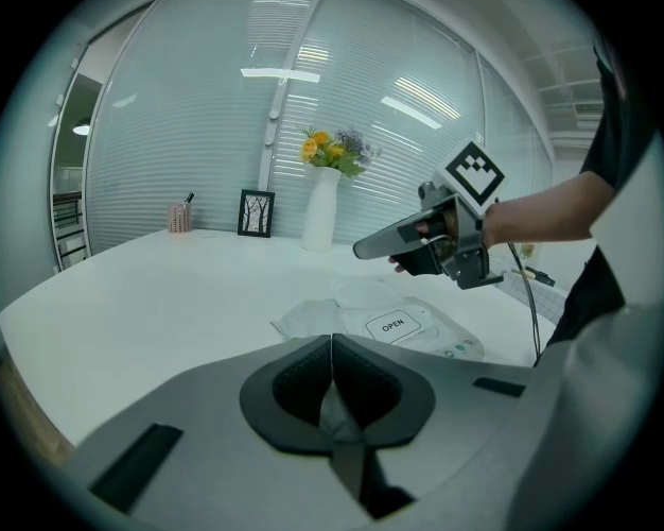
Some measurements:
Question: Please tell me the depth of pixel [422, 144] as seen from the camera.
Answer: It's 55.7 cm away.

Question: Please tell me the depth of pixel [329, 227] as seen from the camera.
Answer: It's 46.4 cm away.

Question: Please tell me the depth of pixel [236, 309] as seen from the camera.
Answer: It's 17.3 cm away.

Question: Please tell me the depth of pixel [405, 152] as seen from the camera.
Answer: It's 56.0 cm away.

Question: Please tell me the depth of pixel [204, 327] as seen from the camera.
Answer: It's 13.4 cm away.

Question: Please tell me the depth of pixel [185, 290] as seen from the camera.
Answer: It's 17.5 cm away.

